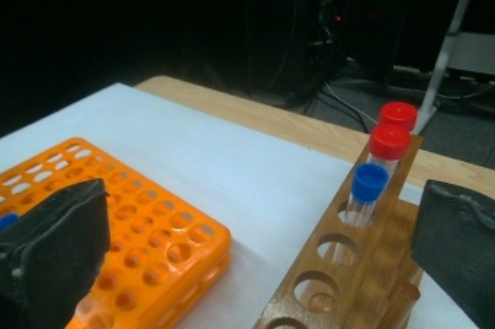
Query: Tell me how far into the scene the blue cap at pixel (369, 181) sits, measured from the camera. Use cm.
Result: 15.7 cm
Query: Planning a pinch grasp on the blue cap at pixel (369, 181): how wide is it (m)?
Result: 0.013 m
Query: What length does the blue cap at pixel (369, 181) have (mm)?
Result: 20 mm
